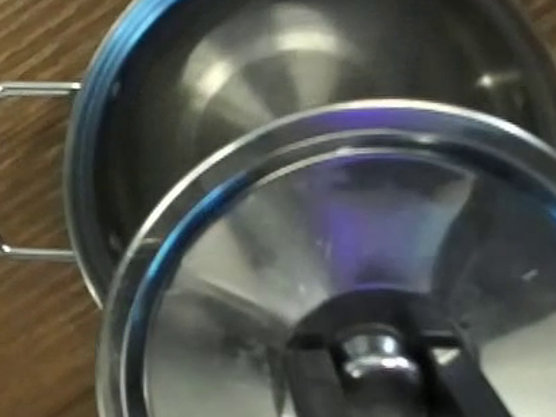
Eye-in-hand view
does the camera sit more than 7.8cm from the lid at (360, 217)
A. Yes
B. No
A
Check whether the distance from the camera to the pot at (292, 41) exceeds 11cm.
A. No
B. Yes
B
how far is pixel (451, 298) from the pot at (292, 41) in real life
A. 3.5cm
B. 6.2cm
B
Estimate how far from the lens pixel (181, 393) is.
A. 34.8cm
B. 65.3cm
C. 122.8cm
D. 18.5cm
D
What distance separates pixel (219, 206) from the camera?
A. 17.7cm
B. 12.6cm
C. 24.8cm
A
